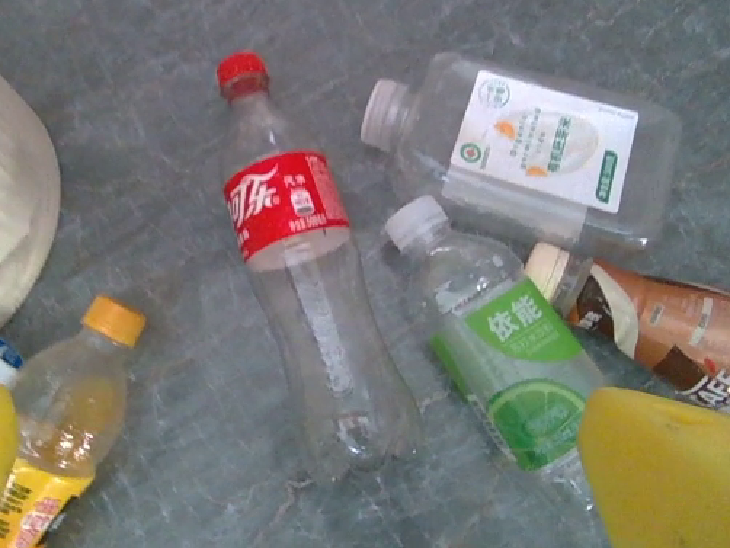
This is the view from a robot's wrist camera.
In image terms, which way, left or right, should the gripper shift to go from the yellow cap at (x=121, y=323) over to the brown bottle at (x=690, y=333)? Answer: right
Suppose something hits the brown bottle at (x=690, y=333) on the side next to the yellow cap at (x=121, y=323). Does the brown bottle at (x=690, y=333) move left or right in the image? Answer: right
